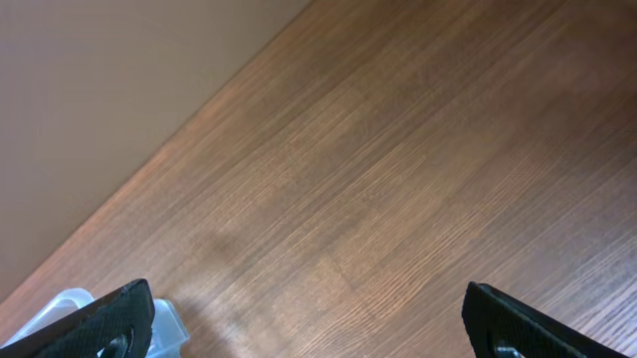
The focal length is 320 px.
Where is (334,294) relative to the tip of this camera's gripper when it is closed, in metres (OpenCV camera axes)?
(0.023, 0.101, 0.278)

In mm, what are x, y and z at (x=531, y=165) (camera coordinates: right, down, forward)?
(240, -14, 355)

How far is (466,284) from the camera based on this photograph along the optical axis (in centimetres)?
34.1

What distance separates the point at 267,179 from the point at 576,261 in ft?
1.166

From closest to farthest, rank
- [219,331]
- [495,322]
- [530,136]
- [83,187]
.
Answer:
1. [495,322]
2. [530,136]
3. [219,331]
4. [83,187]

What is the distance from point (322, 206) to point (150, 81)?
0.865ft

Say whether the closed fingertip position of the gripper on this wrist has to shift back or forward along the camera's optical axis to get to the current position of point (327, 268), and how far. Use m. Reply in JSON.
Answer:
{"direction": "forward", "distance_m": 0.288}

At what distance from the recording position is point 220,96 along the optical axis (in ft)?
1.598

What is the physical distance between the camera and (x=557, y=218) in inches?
13.21

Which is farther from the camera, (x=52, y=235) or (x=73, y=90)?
(x=52, y=235)

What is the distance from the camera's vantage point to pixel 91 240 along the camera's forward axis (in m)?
0.481

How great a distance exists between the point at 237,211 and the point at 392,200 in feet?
0.665

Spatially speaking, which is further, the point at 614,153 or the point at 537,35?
the point at 537,35

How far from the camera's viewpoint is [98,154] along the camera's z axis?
0.420 meters

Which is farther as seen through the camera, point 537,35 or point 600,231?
point 537,35

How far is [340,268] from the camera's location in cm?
37.9

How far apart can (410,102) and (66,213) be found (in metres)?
0.497

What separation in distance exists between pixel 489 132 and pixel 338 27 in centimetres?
25.3

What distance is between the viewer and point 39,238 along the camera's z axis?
45.1 cm

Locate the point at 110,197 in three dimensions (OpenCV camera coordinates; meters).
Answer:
(-0.313, 0.030, 0.491)

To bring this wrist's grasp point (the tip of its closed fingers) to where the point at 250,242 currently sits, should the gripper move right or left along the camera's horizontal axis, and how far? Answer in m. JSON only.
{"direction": "left", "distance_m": 0.084}

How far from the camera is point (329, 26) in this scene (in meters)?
0.470

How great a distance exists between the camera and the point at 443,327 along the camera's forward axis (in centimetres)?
33.7

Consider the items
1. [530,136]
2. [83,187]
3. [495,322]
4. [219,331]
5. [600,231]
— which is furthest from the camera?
[83,187]

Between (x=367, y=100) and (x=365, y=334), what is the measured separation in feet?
0.929

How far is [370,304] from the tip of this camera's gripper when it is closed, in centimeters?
29.3

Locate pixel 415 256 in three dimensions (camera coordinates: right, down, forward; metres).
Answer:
(0.112, 0.088, 0.362)
